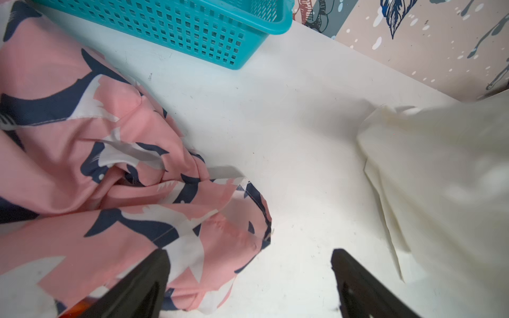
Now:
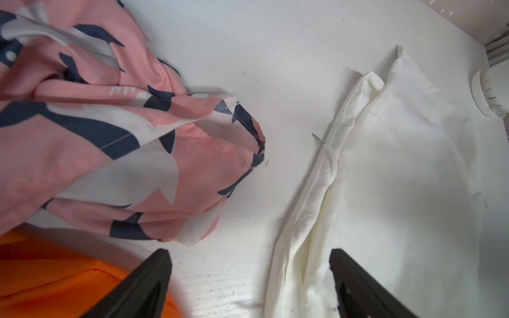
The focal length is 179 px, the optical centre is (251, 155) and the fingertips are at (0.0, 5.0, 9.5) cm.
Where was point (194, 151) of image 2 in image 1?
[215, 234]
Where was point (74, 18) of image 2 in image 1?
[137, 136]
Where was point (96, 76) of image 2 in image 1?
[150, 180]
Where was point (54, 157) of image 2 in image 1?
[123, 252]
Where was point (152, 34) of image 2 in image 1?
[184, 128]
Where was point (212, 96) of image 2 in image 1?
[230, 182]
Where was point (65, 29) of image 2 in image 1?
[129, 143]
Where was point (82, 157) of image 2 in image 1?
[140, 249]
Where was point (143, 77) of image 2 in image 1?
[179, 170]
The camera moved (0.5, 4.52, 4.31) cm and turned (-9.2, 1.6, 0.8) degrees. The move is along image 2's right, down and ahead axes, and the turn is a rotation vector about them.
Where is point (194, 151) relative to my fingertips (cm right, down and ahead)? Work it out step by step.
Match in image 1: (215, 234)
Lens distortion: small, but non-square pixels can throw off triangulation
Depth ≈ 13.9 cm
Right of the camera = (x - centre x) · depth / focal length = (194 - 251) · 13.9 / 179 = -4.4 cm
Down from the camera = (y - centre y) · depth / focal length = (151 - 155) · 13.9 / 179 = -0.3 cm
From the fingertips = (right, down, depth) - fingertips = (-4.4, -0.3, 13.9) - (0.0, 5.0, 9.5) = (-4.4, -5.3, 4.4) cm
Between the fingers? no
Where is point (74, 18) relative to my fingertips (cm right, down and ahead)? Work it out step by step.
Match in image 1: (137, 136)
Lens distortion: small
Without the rotation = (137, 136) rotated by (9.2, -1.6, -0.8) degrees = (126, 107)
Shift in y = 107 - 18 = 89 px
Pixels from centre = 107 - 155 = -48 px
Depth = (focal length · move down - pixels from centre · move ahead) / shift = (179 · 4.52 - (-48) · 4.31) / 89 = (809.08 - (-206.88)) / 89 = 1015.96 / 89 = 11.4 cm
Right of the camera ≈ -11.4 cm
Down from the camera ≈ -8.2 cm
From the fingertips = (right, down, depth) - fingertips = (-11.4, -8.2, 11.4) - (0.0, 5.0, 9.5) = (-11.4, -13.2, 1.9) cm
Between the fingers? no
